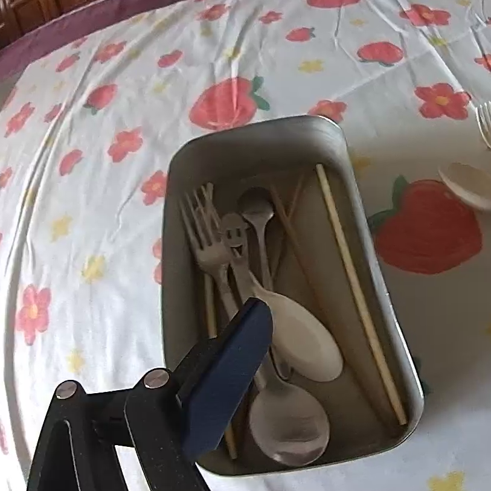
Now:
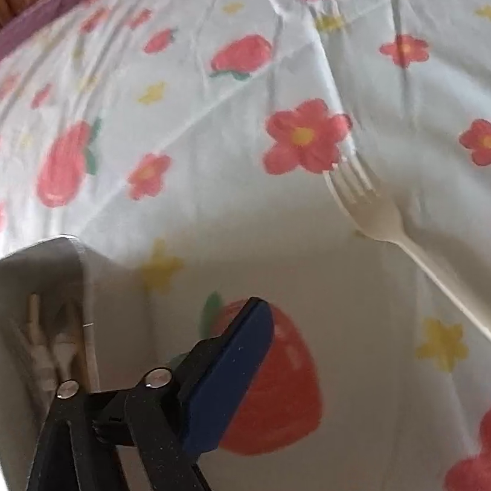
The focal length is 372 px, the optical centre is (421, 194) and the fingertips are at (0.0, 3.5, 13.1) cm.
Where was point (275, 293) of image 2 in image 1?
[443, 176]
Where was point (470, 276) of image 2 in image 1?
out of view
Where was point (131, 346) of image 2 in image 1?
[353, 203]
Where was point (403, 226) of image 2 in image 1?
out of view
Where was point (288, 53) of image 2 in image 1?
[416, 55]
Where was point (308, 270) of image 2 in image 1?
[462, 165]
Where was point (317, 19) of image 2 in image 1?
[428, 37]
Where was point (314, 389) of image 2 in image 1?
[476, 227]
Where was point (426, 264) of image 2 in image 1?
out of view
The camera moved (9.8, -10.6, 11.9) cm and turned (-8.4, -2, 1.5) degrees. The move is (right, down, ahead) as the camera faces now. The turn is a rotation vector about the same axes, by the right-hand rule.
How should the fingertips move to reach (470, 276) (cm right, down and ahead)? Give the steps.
Same point in image 1: out of view, so can't triangulate
Depth by eye: about 17.9 cm
Right of the camera = (x - centre x) * depth / focal length = (470 - 421) * 17.9 / 372 = 2.4 cm
Down from the camera = (y - centre y) * depth / focal length = (276 - 194) * 17.9 / 372 = 3.9 cm
From the fingertips = (right, down, depth) - fingertips = (2.4, 3.9, 17.9) - (0.0, 3.5, 13.1) = (2.4, 0.4, 4.8) cm
Between the fingers? no
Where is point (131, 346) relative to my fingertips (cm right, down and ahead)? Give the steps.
Same point in image 1: (353, 203)
Lens distortion: too large to triangulate
Depth by eye: about 14.1 cm
Right of the camera: about -15.5 cm
Down from the camera: about 8.1 cm
From the fingertips = (right, down, depth) - fingertips = (-15.5, 8.1, 14.1) - (0.0, 3.5, 13.1) = (-15.5, 4.6, 1.0) cm
Between the fingers? no
